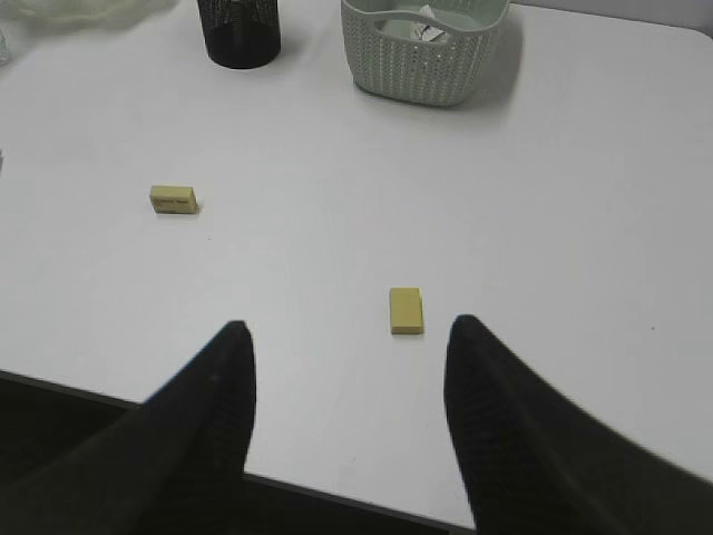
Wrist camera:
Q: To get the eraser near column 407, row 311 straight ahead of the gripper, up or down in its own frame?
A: down
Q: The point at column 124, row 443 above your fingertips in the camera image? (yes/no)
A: no
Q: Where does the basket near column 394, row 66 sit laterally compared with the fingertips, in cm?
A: 4.5 centimeters to the right
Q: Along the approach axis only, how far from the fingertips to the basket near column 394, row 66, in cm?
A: about 41.7 centimeters
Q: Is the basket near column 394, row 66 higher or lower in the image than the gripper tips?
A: higher
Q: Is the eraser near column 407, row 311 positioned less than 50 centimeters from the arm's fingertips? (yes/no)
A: yes
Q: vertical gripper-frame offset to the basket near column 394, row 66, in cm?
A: 1.7 centimeters up
